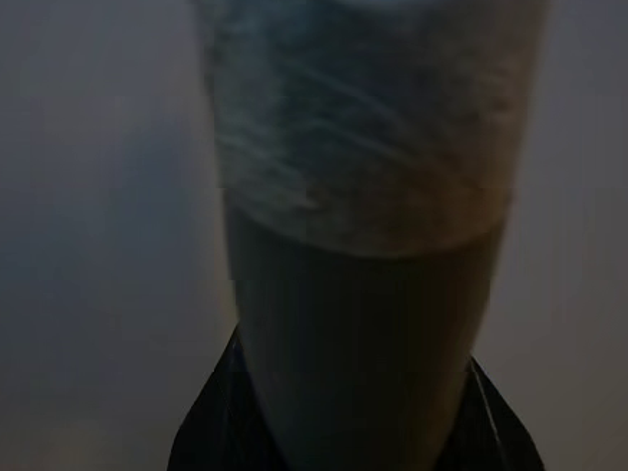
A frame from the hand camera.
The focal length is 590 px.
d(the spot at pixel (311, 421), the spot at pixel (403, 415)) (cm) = 1.0
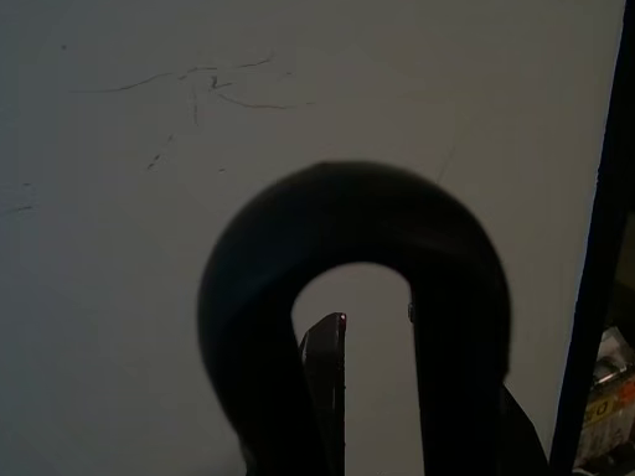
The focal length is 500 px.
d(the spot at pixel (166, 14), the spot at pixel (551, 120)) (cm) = 25.6
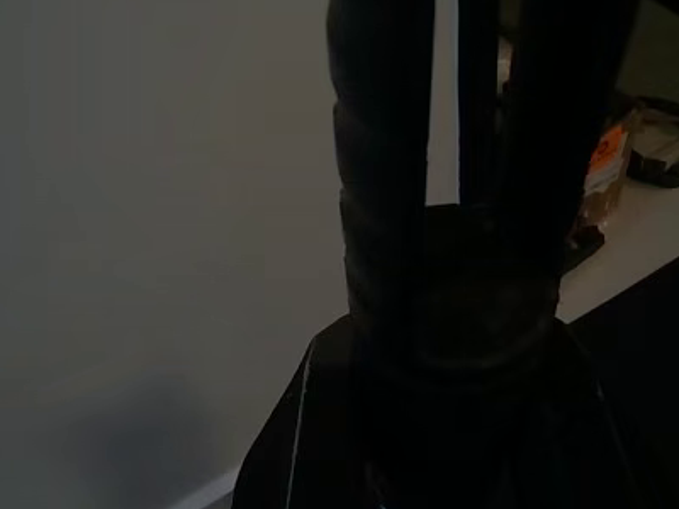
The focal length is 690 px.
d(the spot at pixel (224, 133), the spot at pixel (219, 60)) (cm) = 5.1
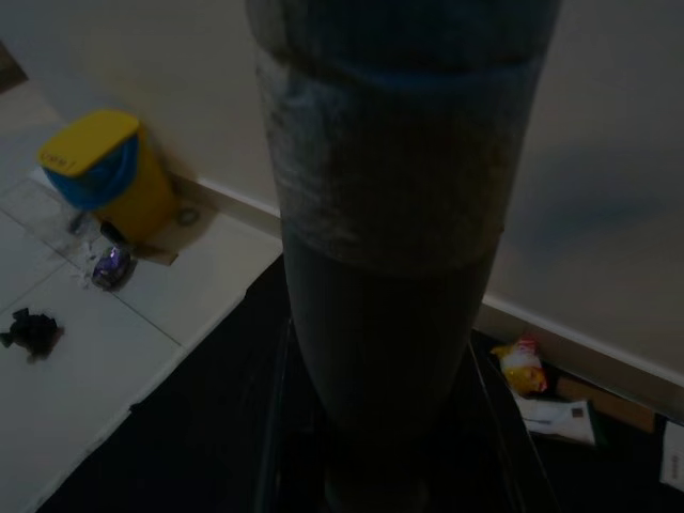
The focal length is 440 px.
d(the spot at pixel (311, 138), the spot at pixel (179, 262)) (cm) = 108.0
